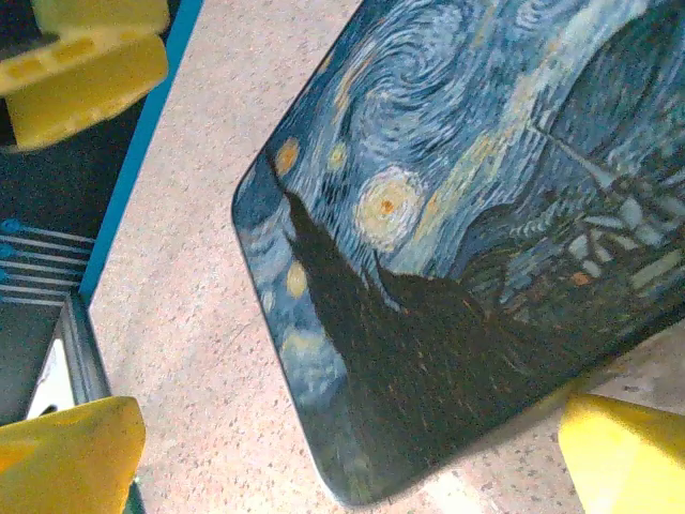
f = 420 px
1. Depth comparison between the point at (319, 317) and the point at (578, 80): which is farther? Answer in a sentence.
Looking at the point at (319, 317) and the point at (578, 80), the one further back is the point at (319, 317).
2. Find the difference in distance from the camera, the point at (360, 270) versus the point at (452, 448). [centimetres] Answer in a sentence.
The difference in camera distance, the point at (360, 270) minus the point at (452, 448), is 2.5 cm.
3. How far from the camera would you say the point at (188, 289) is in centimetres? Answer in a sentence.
The camera is separated from the point at (188, 289) by 35.2 cm.
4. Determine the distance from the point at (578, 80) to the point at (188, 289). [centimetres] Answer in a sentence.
A string stretched from the point at (578, 80) to the point at (188, 289) would measure 32.7 cm.
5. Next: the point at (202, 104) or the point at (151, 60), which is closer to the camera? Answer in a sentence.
Of the point at (202, 104) and the point at (151, 60), the shallower in depth is the point at (151, 60).
